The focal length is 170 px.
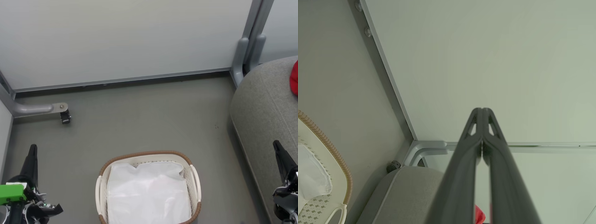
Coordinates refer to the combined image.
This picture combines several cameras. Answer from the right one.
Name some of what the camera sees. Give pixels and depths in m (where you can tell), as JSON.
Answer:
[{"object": "red fabric", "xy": [479, 219]}, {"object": "basket", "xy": [331, 152], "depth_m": 0.429}]

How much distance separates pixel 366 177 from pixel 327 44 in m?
0.501

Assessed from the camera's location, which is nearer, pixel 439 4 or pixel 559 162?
pixel 439 4

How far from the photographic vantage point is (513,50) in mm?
615

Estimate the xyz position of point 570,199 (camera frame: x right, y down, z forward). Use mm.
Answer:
(779, 559, 939)

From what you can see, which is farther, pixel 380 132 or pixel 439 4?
pixel 380 132

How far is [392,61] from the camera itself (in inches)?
29.29

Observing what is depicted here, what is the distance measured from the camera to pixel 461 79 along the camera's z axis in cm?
72.5

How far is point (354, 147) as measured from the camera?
0.692m

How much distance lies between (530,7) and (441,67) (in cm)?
38.3

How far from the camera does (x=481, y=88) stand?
2.385 feet

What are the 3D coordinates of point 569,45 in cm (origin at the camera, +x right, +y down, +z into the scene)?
(43.0, -23.8, 54.0)

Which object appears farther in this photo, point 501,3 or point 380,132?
point 380,132

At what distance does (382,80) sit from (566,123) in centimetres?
88.6

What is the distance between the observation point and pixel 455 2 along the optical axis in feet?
1.901

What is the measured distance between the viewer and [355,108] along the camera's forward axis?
71.5cm

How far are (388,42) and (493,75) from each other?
1.411 feet

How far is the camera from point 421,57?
0.709 meters
